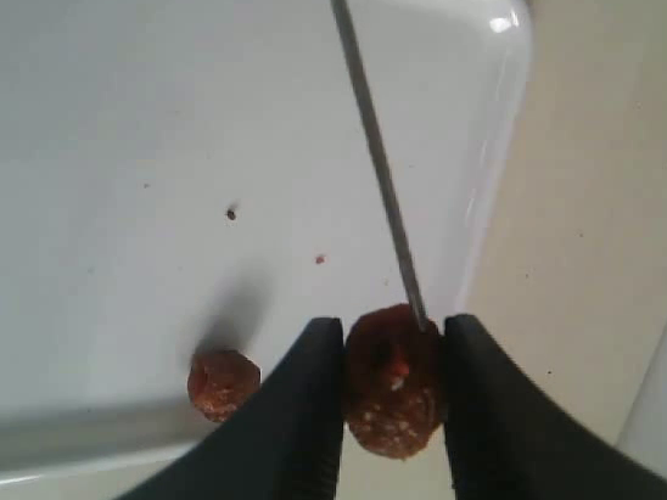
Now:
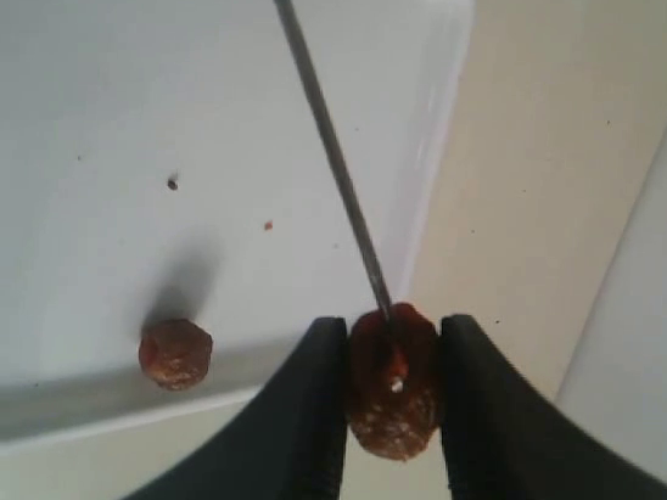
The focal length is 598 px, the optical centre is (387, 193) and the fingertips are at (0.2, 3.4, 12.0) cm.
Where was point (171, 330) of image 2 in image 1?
[221, 360]
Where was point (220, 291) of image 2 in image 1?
[271, 323]
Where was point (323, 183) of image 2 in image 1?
[375, 215]
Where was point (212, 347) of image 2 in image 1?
[260, 380]
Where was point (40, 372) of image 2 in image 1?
[91, 400]
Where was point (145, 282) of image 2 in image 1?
[198, 312]
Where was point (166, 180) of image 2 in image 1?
[224, 210]
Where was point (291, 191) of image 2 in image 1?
[346, 224]
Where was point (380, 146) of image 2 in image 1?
[433, 184]
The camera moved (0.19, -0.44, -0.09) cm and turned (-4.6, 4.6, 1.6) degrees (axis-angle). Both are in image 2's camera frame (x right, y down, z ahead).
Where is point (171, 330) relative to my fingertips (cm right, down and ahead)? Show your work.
In image 1: (221, 360)
Lens distortion: small
Without the rotation = (221, 360) rotated by (4.6, -4.6, -1.6) degrees = (176, 318)
Shift in y = 318 - 330 = -12 px
Pixels from centre = 318 - 193 = 125 px
Depth = (focal length * move down - pixels from centre * move ahead) / shift = (598 * (-0.44) - 125 * (-0.09)) / (-12) = (-263.12 - (-11.25)) / (-12) = -251.87 / (-12) = 21.0 cm
Right of the camera = (x - centre x) * depth / focal length = (171 - 387) * 21.0 / 598 = -7.6 cm
Down from the camera = (y - centre y) * depth / focal length = (330 - 193) * 21.0 / 598 = 4.8 cm
Offset = (right, down, depth) - fingertips = (-7.6, 4.8, 21.0) - (0.2, 3.4, 12.0) = (-7.8, 1.4, 9.0) cm
Between the fingers? no
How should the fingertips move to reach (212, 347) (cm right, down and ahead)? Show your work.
In image 1: (260, 380)
Lens distortion: small
Without the rotation = (260, 380) rotated by (4.6, -4.6, -1.6) degrees = (217, 336)
Shift in y = 336 - 347 = -11 px
Pixels from centre = 336 - 193 = 143 px
Depth = (focal length * move down - pixels from centre * move ahead) / shift = (598 * (-0.44) - 143 * (-0.09)) / (-11) = (-263.12 - (-12.87)) / (-11) = -250.25 / (-11) = 22.8 cm
Right of the camera = (x - centre x) * depth / focal length = (212 - 387) * 22.8 / 598 = -6.7 cm
Down from the camera = (y - centre y) * depth / focal length = (347 - 193) * 22.8 / 598 = 5.9 cm
Offset = (right, down, depth) - fingertips = (-6.7, 5.9, 22.8) - (0.2, 3.4, 12.0) = (-6.9, 2.5, 10.8) cm
Between the fingers? no
